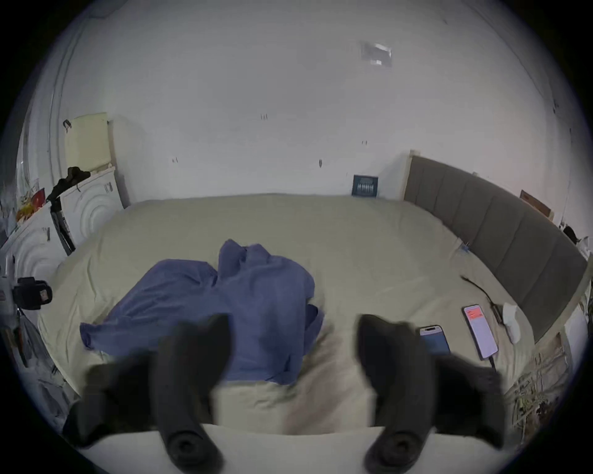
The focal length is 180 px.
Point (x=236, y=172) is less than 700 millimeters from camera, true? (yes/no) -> No
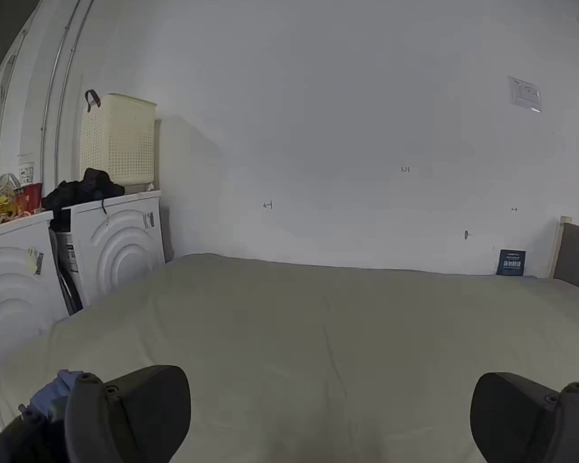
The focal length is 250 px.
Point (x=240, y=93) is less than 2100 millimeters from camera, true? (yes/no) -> Yes
